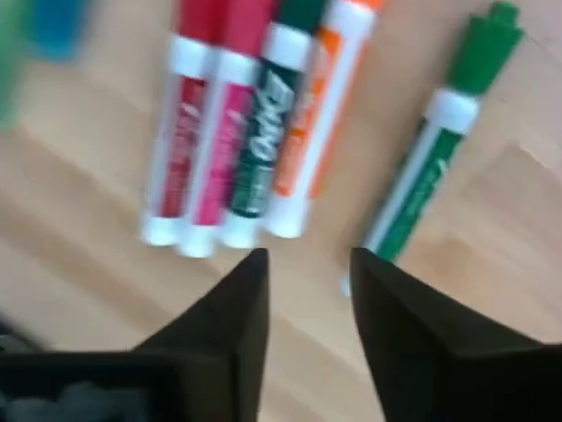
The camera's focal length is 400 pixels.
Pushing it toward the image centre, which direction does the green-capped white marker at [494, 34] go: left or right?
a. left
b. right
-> a
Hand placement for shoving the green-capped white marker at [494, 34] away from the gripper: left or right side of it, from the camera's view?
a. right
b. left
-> b
